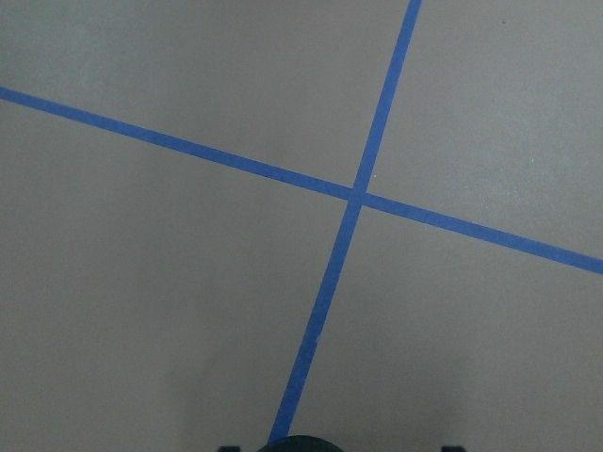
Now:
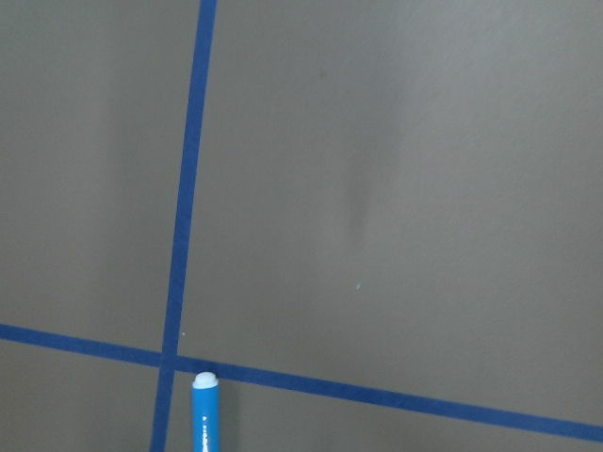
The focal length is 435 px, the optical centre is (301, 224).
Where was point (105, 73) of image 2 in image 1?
out of view
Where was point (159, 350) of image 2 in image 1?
[351, 187]
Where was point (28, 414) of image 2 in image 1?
[207, 228]
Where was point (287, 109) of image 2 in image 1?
[482, 31]
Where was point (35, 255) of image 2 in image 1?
[255, 99]
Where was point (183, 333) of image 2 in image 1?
[374, 176]
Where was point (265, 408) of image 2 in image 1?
[445, 251]
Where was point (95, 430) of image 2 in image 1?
[271, 251]
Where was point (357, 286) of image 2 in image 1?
[536, 159]
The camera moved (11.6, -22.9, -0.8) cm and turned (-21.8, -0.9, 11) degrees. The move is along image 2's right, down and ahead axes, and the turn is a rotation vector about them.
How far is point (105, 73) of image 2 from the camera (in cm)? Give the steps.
Match in image 1: out of view, so can't triangulate
Depth ≈ 27.9 cm
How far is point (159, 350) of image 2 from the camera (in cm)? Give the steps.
Match in image 1: (351, 187)
Lens distortion: small
Corrected for the turn = (351, 187) rotated by (21.8, 0.9, -11) degrees = (338, -5)
Parallax in y = -5 − 350 = -355 px
Pixels from centre = -5 − 224 = -229 px
Depth = (focal length × move down − pixels from centre × move ahead) ÷ parallax = (435 × (-22.9) − (-229) × (-0.8)) ÷ (-355) = (-9961.5 − 183.2) ÷ (-355) = -10144.7 ÷ (-355) = 28.6 cm
